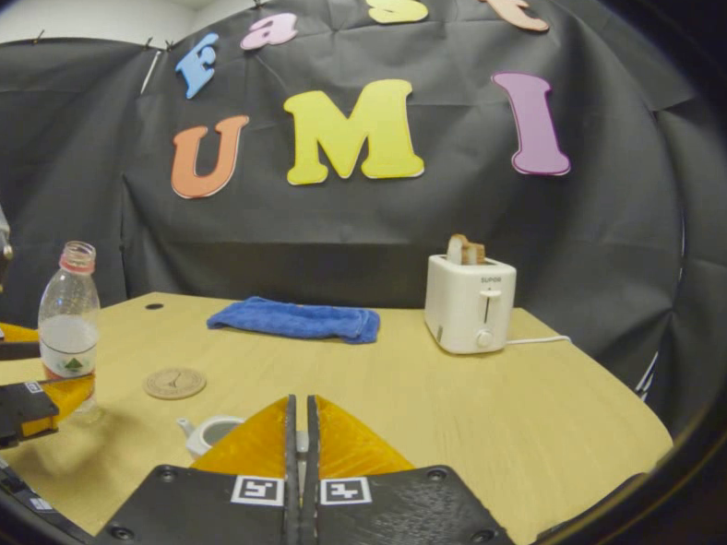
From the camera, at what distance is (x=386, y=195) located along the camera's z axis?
674mm

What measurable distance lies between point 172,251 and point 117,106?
0.849 meters

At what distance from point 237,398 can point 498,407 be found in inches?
12.97

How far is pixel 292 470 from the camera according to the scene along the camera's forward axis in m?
0.073

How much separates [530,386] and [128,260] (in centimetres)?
125.8

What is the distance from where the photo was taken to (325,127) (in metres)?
0.690

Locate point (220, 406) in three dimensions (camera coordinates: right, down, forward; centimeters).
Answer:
(-16.5, 18.9, 29.3)

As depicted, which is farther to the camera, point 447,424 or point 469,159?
point 469,159

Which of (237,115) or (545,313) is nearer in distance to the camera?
(545,313)

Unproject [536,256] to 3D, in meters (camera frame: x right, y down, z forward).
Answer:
(0.416, -0.039, 0.611)

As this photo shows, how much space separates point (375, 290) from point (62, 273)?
2.102 feet

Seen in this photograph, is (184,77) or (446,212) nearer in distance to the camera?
(446,212)

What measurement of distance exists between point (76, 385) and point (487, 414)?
43.0 centimetres

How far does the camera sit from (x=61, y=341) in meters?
0.135

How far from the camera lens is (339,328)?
1.777 feet

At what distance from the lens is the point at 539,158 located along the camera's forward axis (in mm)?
519

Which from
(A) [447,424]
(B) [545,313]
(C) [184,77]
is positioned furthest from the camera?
(C) [184,77]

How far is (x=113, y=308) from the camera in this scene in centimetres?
61.7

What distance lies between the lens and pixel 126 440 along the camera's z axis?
18.1cm

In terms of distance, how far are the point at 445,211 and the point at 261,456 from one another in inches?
25.28

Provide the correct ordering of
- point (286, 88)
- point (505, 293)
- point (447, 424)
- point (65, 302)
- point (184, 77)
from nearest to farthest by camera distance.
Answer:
1. point (65, 302)
2. point (447, 424)
3. point (505, 293)
4. point (286, 88)
5. point (184, 77)

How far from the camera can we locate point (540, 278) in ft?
2.042

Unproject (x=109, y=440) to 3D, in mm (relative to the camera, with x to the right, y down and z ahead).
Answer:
(-251, 209, 168)
